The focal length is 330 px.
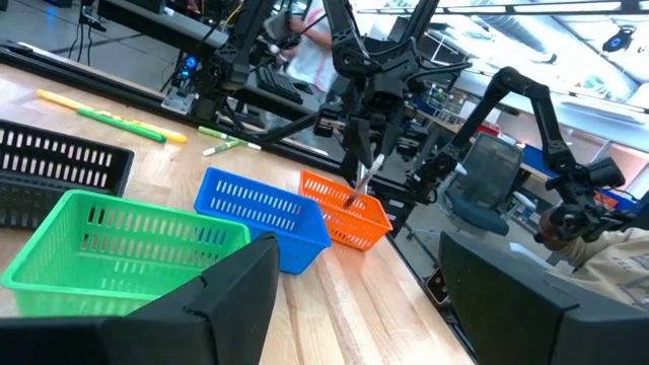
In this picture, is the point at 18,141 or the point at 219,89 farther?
the point at 219,89

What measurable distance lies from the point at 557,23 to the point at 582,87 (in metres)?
0.789

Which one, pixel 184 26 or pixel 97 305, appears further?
pixel 184 26

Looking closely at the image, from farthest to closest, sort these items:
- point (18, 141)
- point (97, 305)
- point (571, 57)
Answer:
point (571, 57) → point (18, 141) → point (97, 305)

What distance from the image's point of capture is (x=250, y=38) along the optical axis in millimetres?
640

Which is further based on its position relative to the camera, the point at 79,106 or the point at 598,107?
the point at 598,107

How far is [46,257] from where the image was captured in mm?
229

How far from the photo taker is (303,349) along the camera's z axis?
0.965 ft

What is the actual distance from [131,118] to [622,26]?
432.3 centimetres

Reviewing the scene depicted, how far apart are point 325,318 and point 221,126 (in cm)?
52.2

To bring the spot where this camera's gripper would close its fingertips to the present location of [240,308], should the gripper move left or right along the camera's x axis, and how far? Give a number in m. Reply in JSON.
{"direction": "left", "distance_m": 0.029}

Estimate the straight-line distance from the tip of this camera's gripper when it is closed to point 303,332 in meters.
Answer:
0.239

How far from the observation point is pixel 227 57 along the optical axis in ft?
2.095

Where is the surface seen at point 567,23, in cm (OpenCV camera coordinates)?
(248.5, -167.2, 335.9)

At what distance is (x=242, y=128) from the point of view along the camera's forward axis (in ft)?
2.495

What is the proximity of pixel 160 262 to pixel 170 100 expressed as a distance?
0.515 metres

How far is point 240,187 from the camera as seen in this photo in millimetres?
400

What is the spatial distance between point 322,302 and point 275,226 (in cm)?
12.1

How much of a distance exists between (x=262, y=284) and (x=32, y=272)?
22.1 centimetres

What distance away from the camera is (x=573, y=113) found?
380.6 centimetres

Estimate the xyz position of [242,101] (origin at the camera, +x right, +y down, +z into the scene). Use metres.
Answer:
(-0.269, -0.267, 1.048)

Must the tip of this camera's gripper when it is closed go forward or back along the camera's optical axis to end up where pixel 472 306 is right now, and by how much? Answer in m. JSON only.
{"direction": "back", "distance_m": 0.024}

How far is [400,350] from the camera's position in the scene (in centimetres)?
34.8

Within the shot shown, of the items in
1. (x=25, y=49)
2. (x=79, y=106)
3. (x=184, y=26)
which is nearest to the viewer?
(x=79, y=106)

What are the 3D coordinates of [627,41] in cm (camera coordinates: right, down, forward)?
(291.7, -140.4, 316.6)

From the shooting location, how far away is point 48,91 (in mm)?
564

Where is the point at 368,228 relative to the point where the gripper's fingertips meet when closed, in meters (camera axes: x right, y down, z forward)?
(0.052, 0.046, 0.385)
